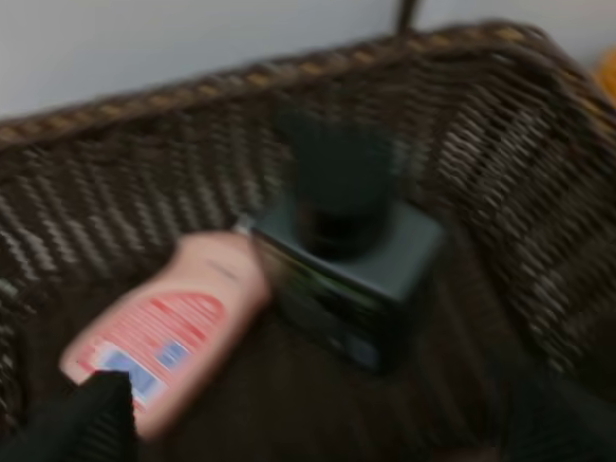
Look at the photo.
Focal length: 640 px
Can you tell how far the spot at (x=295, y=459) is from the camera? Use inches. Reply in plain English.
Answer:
Estimated at 12.0 in.
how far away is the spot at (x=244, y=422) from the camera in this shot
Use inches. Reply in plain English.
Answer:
12.4 in.
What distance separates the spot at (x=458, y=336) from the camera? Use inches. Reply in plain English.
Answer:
Estimated at 13.4 in.
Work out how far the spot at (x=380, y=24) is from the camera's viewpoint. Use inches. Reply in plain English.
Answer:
Looks like 15.3 in.
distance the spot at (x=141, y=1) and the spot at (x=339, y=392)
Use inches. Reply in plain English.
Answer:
They're about 9.0 in apart.
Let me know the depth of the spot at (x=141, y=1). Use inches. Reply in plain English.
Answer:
The depth is 13.3 in.
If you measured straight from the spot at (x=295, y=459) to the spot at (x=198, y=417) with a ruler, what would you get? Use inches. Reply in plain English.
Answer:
Approximately 2.0 in.
